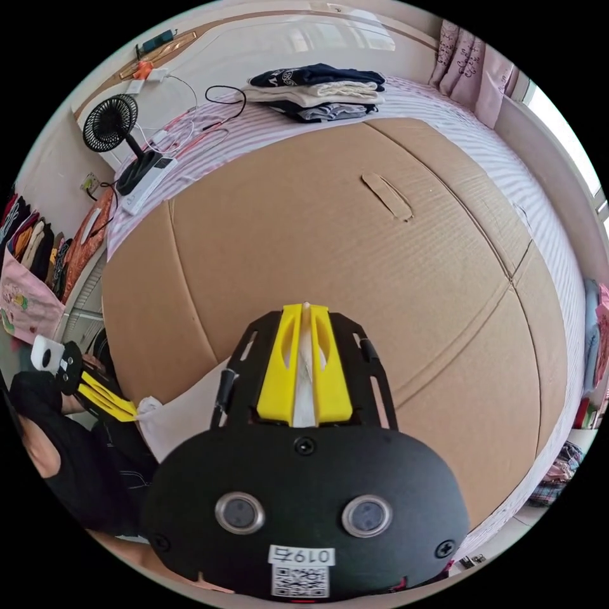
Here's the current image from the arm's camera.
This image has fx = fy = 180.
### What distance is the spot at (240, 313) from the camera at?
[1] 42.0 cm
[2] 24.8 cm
[2] 24.8 cm

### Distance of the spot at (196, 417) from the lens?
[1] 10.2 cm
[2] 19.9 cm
[2] 19.9 cm

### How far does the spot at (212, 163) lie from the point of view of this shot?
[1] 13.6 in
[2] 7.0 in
[1] 13.6 in

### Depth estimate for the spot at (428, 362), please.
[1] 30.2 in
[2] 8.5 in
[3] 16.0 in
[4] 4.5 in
[2] 8.5 in

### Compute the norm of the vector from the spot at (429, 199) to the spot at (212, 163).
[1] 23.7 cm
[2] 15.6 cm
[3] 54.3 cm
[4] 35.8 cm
[3] 54.3 cm

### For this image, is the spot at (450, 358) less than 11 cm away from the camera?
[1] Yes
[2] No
[2] No

